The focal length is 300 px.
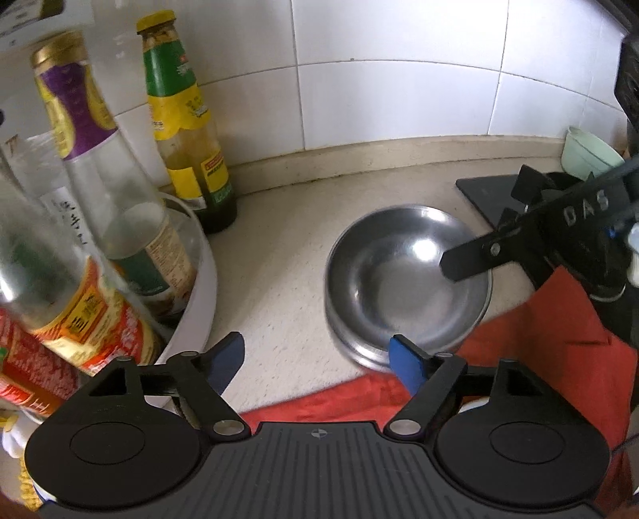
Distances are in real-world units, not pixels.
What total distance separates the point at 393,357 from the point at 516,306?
218mm

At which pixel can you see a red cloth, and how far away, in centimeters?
[558, 331], 22.7 centimeters

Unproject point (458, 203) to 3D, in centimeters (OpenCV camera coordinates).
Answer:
(19.0, -9.2, 37.4)

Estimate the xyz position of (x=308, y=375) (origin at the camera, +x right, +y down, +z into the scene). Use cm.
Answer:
(-1.0, 8.8, 24.2)

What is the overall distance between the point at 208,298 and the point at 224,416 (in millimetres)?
202

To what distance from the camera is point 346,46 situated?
0.29 meters

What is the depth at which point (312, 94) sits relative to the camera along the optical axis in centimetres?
32.8

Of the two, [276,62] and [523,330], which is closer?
[523,330]

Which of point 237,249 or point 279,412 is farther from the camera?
point 237,249

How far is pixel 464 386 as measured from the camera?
0.09 metres

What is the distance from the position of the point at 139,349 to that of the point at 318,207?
0.894 feet

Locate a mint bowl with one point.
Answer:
[586,154]

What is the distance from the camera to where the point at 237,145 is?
357mm

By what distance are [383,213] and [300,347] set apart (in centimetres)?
13.4

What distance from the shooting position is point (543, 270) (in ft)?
0.94

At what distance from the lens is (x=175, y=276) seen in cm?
21.6

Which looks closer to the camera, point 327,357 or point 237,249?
point 327,357

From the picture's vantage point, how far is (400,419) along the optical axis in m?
0.06

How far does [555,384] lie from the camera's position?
201mm
